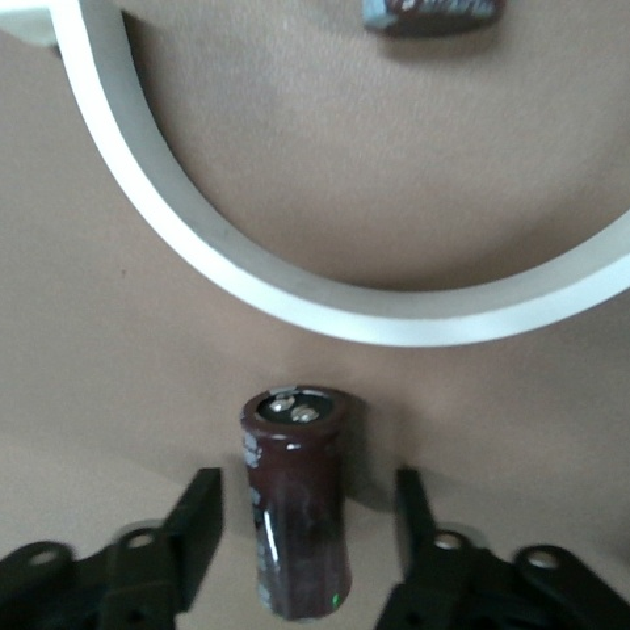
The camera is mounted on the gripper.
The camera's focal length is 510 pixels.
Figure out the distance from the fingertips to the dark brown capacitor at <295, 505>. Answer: 0.033 m.
